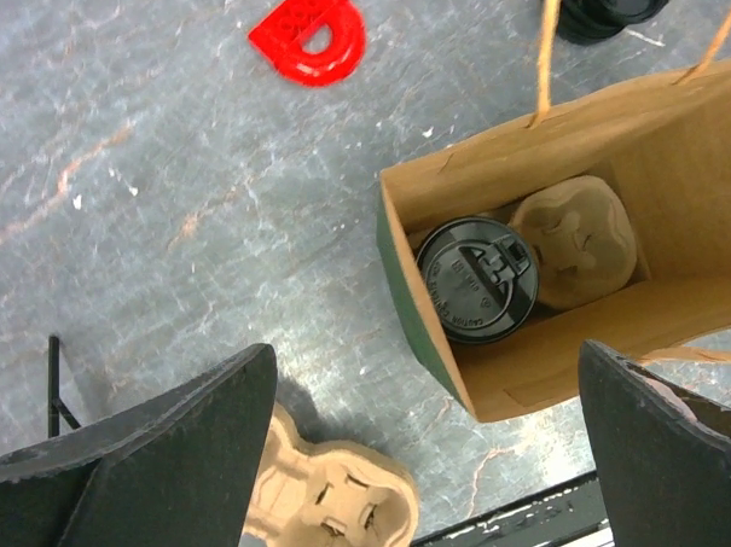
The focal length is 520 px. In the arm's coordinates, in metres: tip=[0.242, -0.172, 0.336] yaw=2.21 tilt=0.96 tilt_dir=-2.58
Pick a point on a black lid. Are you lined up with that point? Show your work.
Black lid: at (474, 259)
Spot straight below the gripper: (387, 338)
Offset right in the picture ~ 0.053 m
Offset up in the picture ~ 0.055 m
Picture right, in the arm's axes = (cos(yaw), sin(yaw)) = (cos(2.21), sin(2.21)) = (-0.597, 0.803)
Picture up, in the arm's axes = (-sin(yaw), cos(yaw)) = (-0.803, -0.597)
Move = offset right * picture right + offset up * picture up = 0.053 * (-0.597, 0.803) + 0.055 * (-0.803, -0.597) = (-0.076, 0.010) m
Goal = tip + move = (0.242, -0.172) + (-0.076, 0.010) = (0.166, -0.162) m
Distance to move = sqrt((-0.076)**2 + 0.010**2) = 0.077 m
Lined up (within 0.02 m)? 0.077 >= 0.02, so no
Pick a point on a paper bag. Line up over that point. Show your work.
Paper bag: at (730, 156)
Spot straight below the gripper: (387, 338)
Offset right in the picture ~ 0.196 m
Offset up in the picture ~ 0.109 m
Picture right, in the arm's axes = (cos(yaw), sin(yaw)) = (cos(2.21), sin(2.21)) = (-0.597, 0.803)
Picture up, in the arm's axes = (-sin(yaw), cos(yaw)) = (-0.803, -0.597)
Move = offset right * picture right + offset up * picture up = 0.196 * (-0.597, 0.803) + 0.109 * (-0.803, -0.597) = (-0.205, 0.092) m
Goal = tip + move = (0.242, -0.172) + (-0.205, 0.092) = (0.037, -0.080) m
Distance to move = sqrt((-0.205)**2 + 0.092**2) = 0.225 m
Lined up already (within 0.02 m)? 0.225 >= 0.02, so no
